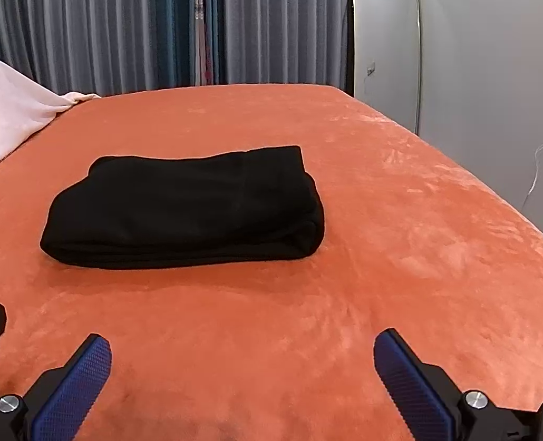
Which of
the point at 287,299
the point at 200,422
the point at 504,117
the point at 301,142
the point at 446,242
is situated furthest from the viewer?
the point at 504,117

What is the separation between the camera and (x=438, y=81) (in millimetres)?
1682

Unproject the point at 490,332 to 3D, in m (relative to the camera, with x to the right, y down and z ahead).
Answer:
(0.207, 0.098, 0.239)

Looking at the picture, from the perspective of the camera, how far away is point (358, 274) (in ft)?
1.03

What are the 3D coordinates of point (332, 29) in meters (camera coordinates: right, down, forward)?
(0.392, -1.149, 1.688)

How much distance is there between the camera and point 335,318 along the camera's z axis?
26.4 cm

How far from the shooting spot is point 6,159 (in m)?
0.65

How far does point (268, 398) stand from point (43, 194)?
1.650 ft

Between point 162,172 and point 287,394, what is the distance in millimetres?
301

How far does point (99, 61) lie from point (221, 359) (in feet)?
6.61

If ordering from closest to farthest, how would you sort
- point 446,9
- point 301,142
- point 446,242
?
point 446,242 < point 301,142 < point 446,9

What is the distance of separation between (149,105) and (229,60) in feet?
2.84

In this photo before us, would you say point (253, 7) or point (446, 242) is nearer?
point (446, 242)

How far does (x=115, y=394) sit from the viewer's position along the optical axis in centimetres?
18.7

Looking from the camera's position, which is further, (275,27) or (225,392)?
(275,27)

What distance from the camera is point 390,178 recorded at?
1.708 ft

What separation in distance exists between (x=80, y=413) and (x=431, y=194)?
1.713 ft

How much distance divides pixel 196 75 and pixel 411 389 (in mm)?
1929

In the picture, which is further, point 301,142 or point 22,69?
point 22,69

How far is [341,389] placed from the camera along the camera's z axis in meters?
0.20

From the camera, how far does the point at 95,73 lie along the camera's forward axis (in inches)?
64.35

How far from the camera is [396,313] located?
0.873ft

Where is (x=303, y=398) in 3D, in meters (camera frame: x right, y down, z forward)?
(0.024, 0.120, 0.198)
